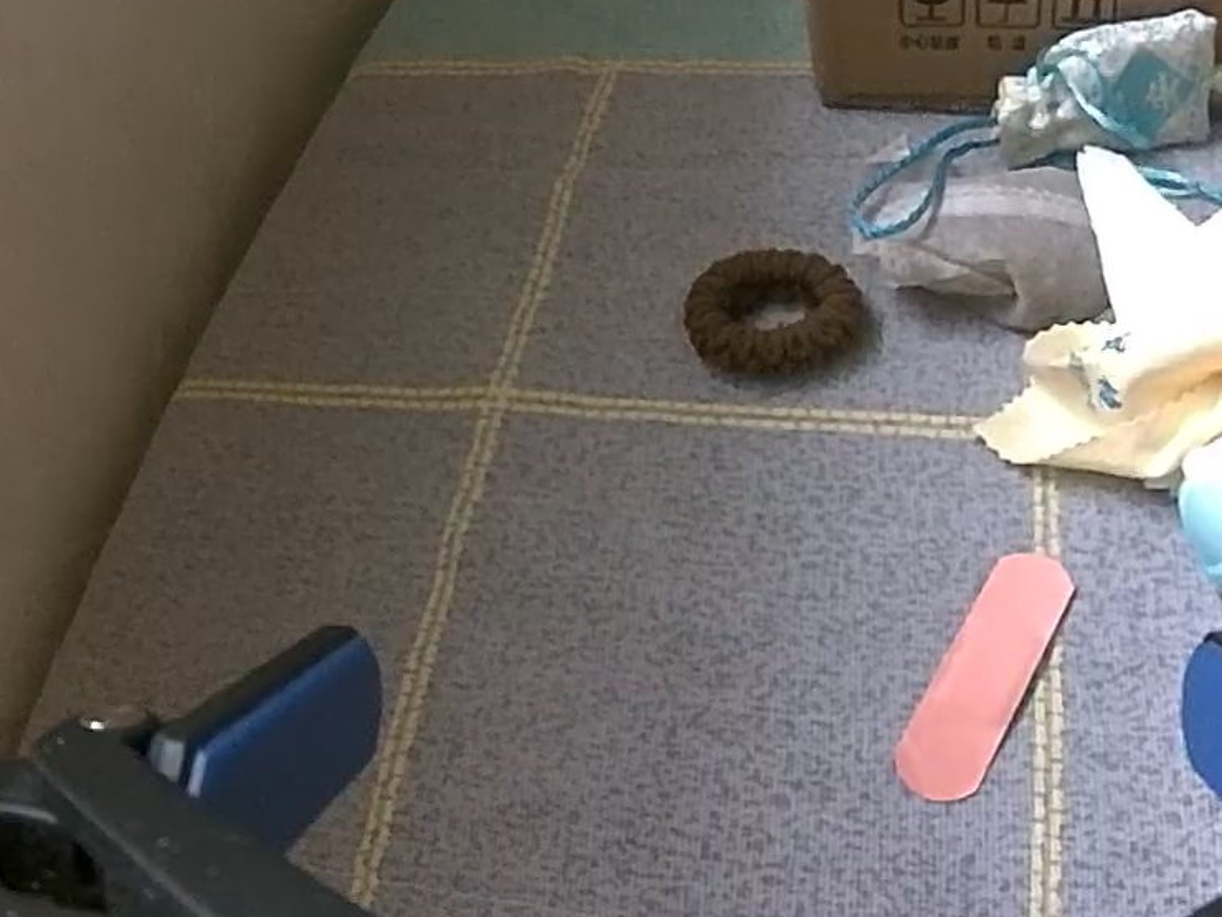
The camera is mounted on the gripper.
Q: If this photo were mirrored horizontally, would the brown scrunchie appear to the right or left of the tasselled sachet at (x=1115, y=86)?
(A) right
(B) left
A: A
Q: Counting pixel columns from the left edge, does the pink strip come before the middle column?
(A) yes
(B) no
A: B
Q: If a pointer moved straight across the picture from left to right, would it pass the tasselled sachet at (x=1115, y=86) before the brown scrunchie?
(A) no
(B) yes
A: A
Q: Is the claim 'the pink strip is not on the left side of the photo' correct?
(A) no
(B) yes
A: B
